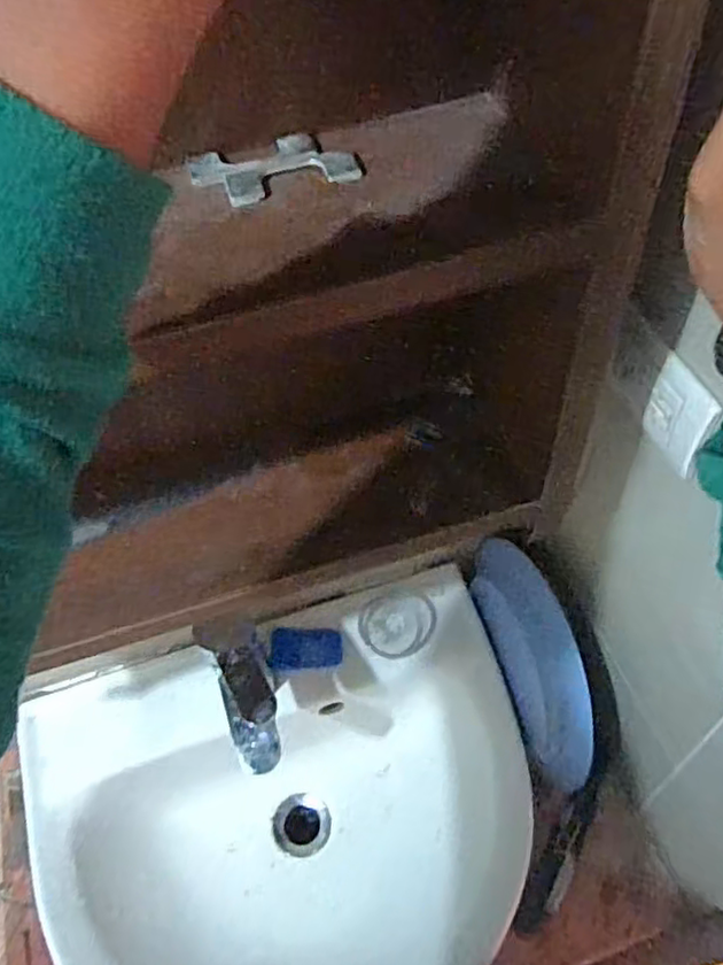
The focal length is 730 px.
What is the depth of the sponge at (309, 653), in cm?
75.1
